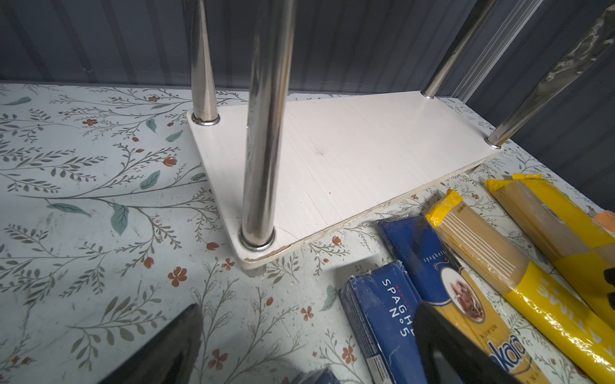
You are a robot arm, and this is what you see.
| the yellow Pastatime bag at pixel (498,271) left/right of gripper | Right |
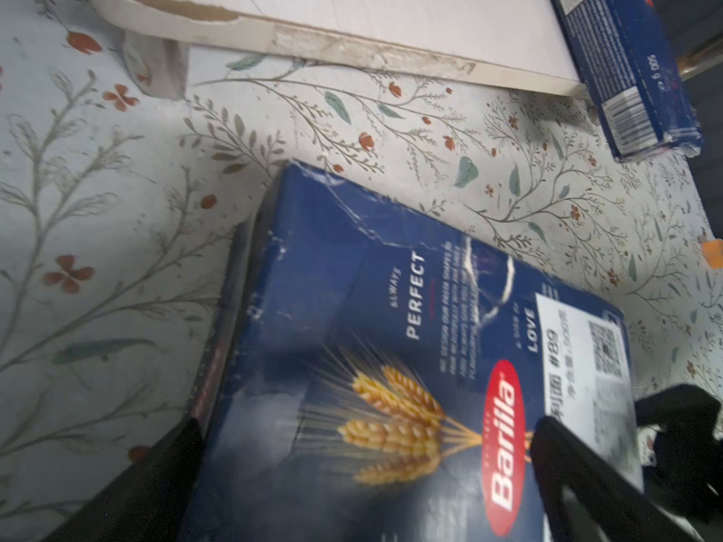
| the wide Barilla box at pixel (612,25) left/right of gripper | Right |
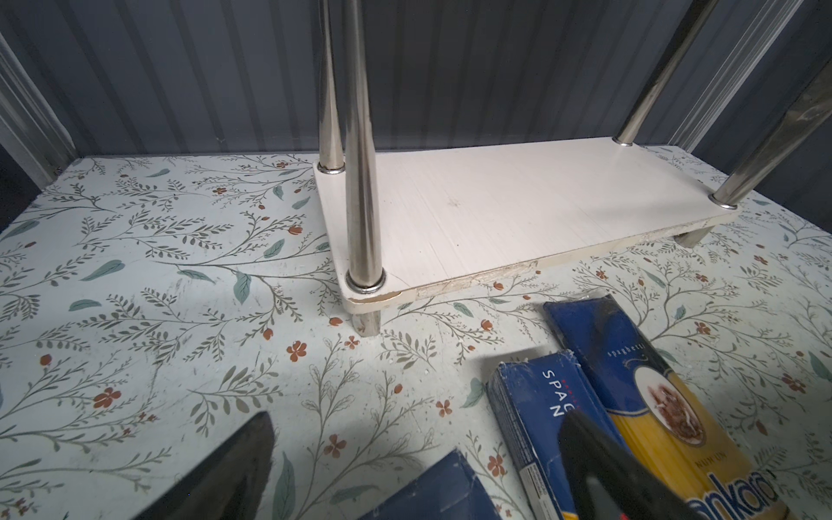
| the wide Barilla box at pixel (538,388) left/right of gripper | Right |
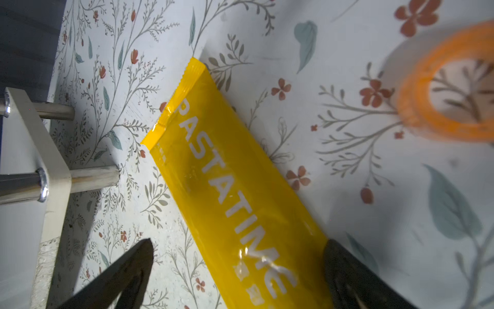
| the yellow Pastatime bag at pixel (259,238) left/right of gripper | Right |
